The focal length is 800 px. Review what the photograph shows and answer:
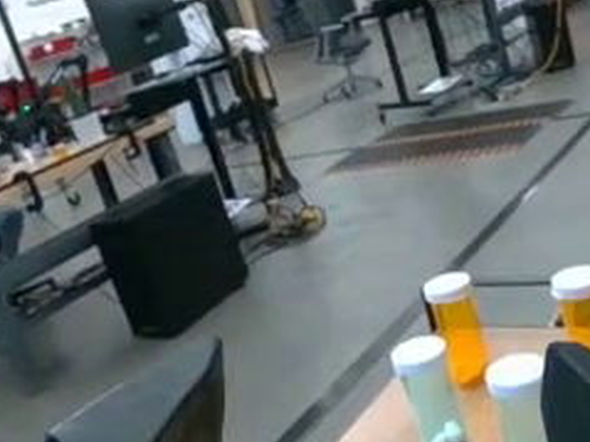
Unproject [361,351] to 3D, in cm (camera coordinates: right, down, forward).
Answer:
(23.7, 46.1, 280.3)

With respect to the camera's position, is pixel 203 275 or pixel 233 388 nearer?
pixel 233 388

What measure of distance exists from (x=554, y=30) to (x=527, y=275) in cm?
320.8

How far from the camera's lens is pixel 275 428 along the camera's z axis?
249.3 cm

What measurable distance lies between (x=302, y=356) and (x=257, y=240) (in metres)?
1.607

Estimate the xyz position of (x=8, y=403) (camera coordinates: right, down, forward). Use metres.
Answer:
(-1.193, 0.764, 3.364)

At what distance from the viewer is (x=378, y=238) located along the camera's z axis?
3.853 m

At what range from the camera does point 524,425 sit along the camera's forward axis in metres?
0.331

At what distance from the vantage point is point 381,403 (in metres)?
0.457

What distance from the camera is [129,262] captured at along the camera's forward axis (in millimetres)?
3476

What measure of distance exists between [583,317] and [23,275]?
3.371 metres

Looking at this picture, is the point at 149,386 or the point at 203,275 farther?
the point at 203,275

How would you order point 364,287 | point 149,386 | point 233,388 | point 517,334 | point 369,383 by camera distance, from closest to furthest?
point 149,386, point 517,334, point 369,383, point 233,388, point 364,287

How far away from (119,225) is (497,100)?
3.241m

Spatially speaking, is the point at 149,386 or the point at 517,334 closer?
the point at 149,386

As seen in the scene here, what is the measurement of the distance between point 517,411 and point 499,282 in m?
2.685

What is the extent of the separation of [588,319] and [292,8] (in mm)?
5628

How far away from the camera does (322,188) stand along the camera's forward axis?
5056 mm

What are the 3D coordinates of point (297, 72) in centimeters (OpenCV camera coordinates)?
(2.7, -116.1, 632.1)

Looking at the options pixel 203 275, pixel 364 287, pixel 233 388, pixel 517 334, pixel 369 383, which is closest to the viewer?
pixel 517 334

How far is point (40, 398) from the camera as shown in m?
3.292

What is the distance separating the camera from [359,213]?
4.318m

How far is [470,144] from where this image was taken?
490.7 cm
